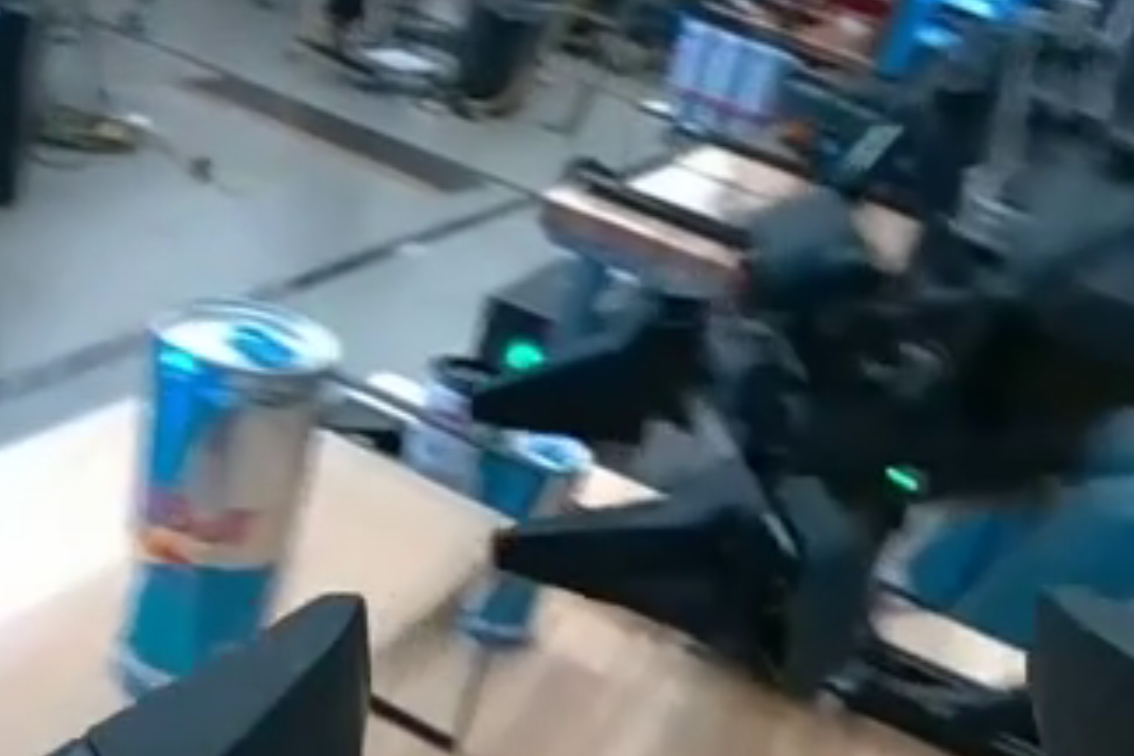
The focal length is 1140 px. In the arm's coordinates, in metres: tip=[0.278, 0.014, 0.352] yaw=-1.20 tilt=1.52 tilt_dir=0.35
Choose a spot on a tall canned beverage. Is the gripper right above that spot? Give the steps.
Tall canned beverage: at (246, 358)
Going straight down, the gripper lands: below the picture
Gap right in the picture: about -0.094 m
Gap up in the picture: about 0.228 m
Picture right, in the arm's axes = (cos(yaw), sin(yaw)) = (cos(-1.20), sin(-1.20)) = (0.362, -0.932)
Picture up, in the arm's axes = (-sin(yaw), cos(yaw)) = (0.932, 0.362)
Move = gap right * picture right + gap up * picture up = -0.094 * (0.362, -0.932) + 0.228 * (0.932, 0.362) = (0.178, 0.170) m
Goal = tip + move = (0.278, 0.014) + (0.178, 0.170) = (0.456, 0.184) m
Length of the move = sqrt(0.178^2 + 0.170^2) = 0.246 m
Lined up (within 0.02 m)? 0.246 >= 0.02, so no
